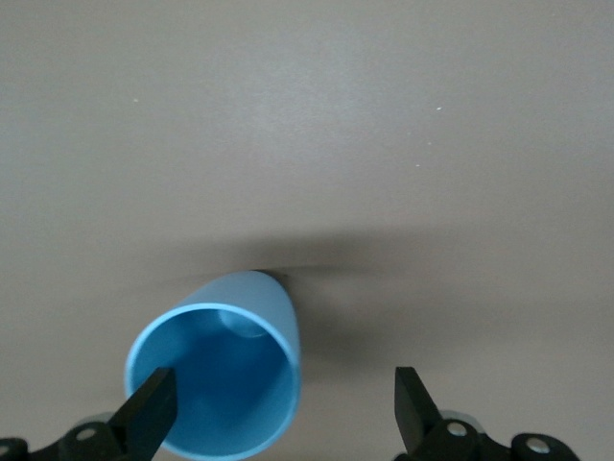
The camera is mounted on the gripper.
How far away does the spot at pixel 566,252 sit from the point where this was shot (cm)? Its depth is about 25.1 cm.
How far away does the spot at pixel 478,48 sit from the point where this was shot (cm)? Its depth is about 22.6 cm.
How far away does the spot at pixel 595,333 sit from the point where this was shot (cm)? Its depth is about 26.2 cm.
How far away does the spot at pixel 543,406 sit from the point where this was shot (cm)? Its depth is about 27.3 cm.
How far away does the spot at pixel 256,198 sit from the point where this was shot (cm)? Its depth is about 24.4 cm.
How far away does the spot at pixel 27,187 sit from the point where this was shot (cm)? Its depth is about 24.3 cm.
